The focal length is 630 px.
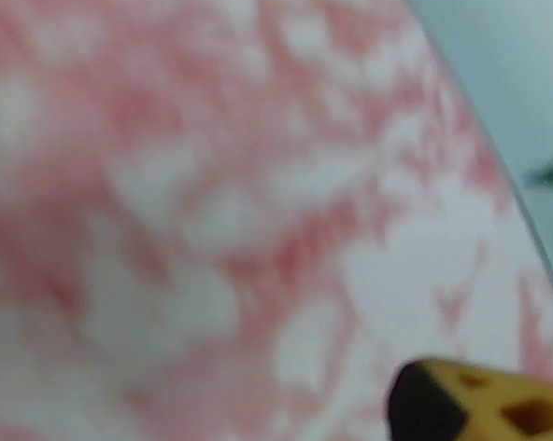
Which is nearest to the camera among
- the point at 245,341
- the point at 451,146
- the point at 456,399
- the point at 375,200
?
the point at 456,399

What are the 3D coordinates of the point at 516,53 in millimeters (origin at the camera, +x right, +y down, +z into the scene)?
(153, -94, 354)

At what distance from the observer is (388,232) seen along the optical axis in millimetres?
263

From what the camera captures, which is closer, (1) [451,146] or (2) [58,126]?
(2) [58,126]

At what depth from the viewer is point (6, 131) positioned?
212 millimetres

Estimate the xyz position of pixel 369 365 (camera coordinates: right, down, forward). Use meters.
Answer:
(0.038, 0.057, 0.236)

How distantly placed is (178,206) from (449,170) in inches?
5.41

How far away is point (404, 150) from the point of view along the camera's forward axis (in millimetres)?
286

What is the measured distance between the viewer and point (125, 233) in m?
0.218

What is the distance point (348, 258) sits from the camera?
0.250 m

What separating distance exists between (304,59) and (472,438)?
0.227 m

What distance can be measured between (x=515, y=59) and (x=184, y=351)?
27.0 cm

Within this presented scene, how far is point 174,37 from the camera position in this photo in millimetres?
259

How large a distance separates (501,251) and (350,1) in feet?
0.492

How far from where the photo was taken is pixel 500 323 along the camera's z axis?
0.890 feet

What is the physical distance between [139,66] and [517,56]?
0.237 meters

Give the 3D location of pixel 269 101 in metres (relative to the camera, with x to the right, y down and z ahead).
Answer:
(-0.003, -0.051, 0.265)

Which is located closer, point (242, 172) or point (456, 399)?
point (456, 399)

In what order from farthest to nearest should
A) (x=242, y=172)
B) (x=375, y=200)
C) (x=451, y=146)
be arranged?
(x=451, y=146), (x=375, y=200), (x=242, y=172)

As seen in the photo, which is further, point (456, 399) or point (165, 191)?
point (165, 191)

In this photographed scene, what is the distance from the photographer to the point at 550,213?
363 mm

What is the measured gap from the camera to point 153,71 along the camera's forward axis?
0.248m

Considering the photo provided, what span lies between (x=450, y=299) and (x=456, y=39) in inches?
7.92
